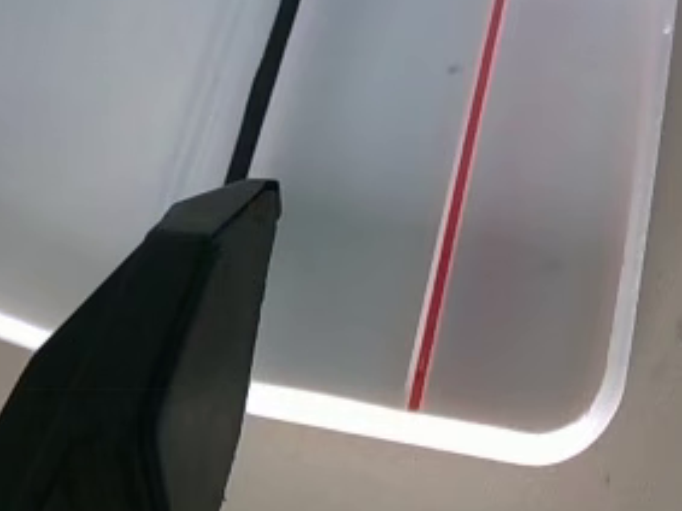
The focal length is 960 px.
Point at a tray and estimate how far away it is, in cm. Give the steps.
Position in the image: (437, 167)
Opposite edges: (296, 23), (665, 77)
Apparent size = √((665 − 296)² + (77 − 23)²) = 373 px
Physical size ≈ 8.7 cm
Distance = focal length × physical size / apparent size = 960 × 8.7 / 373 = 22.4 cm
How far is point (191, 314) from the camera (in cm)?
9.2
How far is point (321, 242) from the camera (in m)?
0.20
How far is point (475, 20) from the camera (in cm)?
22.1
